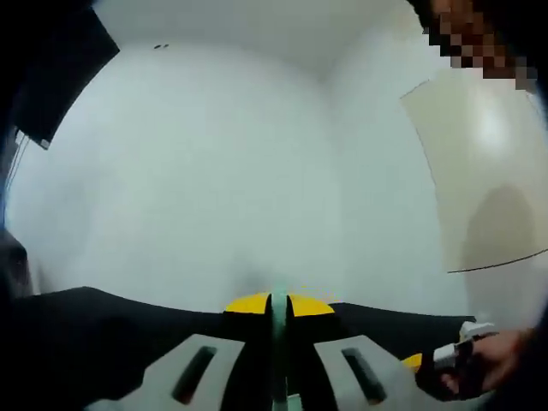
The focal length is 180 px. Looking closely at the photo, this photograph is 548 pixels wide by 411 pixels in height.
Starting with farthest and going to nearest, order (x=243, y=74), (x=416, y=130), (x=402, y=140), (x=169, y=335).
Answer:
1. (x=243, y=74)
2. (x=402, y=140)
3. (x=416, y=130)
4. (x=169, y=335)

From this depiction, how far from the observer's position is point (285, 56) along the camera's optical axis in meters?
1.076

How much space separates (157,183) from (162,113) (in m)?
0.374

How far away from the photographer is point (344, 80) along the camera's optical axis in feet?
3.172

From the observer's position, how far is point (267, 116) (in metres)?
0.877

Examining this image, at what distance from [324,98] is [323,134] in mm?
366

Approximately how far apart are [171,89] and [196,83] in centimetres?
14.7

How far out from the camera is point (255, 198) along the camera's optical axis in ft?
2.507

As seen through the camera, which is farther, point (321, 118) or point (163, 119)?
point (321, 118)

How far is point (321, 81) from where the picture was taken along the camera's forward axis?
1.155m

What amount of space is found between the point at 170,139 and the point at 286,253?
727 mm

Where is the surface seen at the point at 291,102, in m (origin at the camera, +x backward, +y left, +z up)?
(-0.968, -0.067, 0.665)

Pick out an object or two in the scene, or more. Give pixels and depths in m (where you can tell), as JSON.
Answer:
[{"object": "beige panel", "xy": [488, 171]}, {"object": "black tabletop", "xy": [94, 330]}, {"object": "thin pale green handle", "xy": [278, 343]}, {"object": "white wall", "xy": [215, 171], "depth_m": 0.717}]

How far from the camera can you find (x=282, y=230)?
2.571ft

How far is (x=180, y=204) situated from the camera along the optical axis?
25.01 inches

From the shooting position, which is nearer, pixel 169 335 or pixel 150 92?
pixel 169 335

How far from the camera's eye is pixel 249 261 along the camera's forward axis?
701mm

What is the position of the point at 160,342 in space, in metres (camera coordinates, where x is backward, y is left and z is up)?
(-0.261, 0.276, -0.303)
